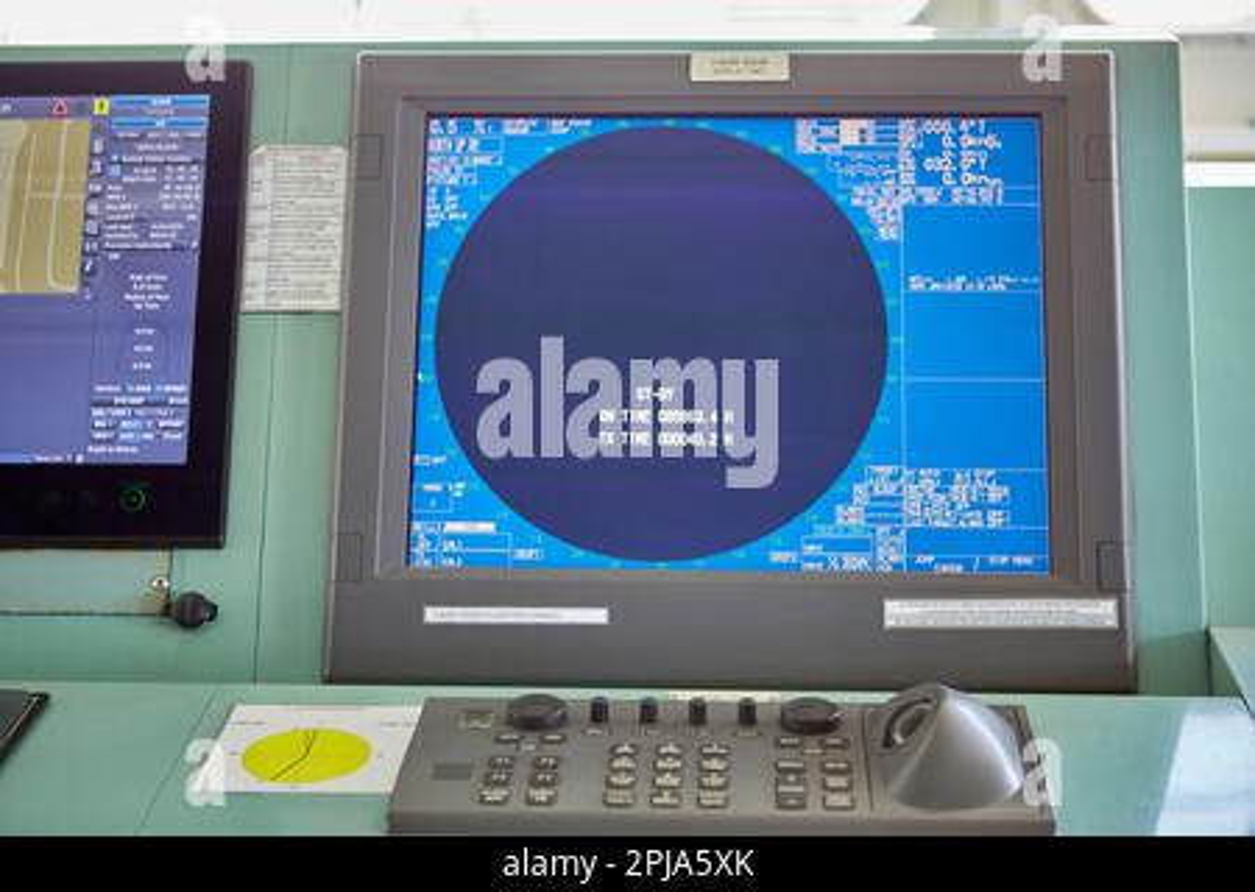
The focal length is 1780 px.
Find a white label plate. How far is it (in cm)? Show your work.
Location: (1002, 614)
Opposite edges: (885, 614), (1119, 614)
Apparent span = 1119 - 885 = 234 px
True span: about 15.3 cm
Distance = focal length * true span / apparent span = 1780 * 15.3 / 234 = 116.4 cm
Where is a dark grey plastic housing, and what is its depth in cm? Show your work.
Location: (732, 603)
Opposite edges: (341, 419), (1122, 402)
Apparent span = sqrt((1122 - 341)^2 + (419 - 402)^2) = 781 px
True span: about 52.1 cm
Distance = focal length * true span / apparent span = 1780 * 52.1 / 781 = 118.7 cm
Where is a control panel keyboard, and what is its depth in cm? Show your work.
Location: (684, 767)
Opposite edges: (405, 762), (1030, 773)
Apparent span = sqrt((1030 - 405)^2 + (773 - 762)^2) = 625 px
True span: about 35.9 cm
Distance = focal length * true span / apparent span = 1780 * 35.9 / 625 = 102.2 cm
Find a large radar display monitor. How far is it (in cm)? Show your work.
Location: (732, 374)
Opposite edges: (347, 374), (1116, 374)
Apparent span = 1116 - 347 = 769 px
True span: about 52.0 cm
Distance = focal length * true span / apparent span = 1780 * 52.0 / 769 = 120.4 cm
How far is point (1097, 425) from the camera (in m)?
1.18
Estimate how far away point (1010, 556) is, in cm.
117.8
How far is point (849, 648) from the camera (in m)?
1.17
